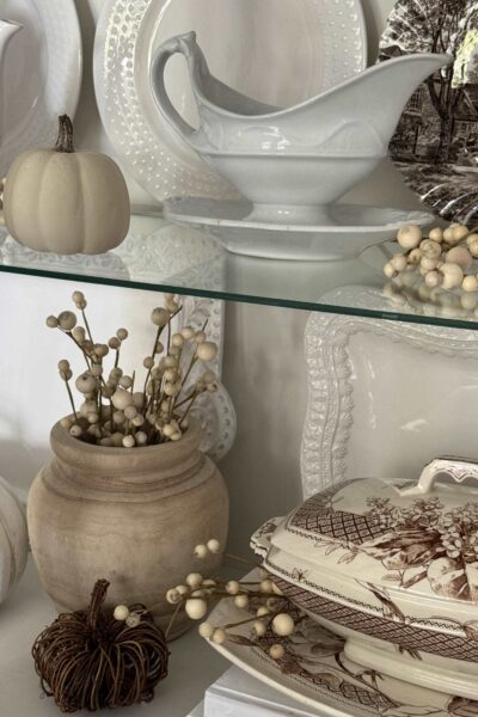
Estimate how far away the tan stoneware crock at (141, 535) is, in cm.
70.9
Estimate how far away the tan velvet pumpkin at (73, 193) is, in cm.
65.1
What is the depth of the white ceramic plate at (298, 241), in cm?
62.7
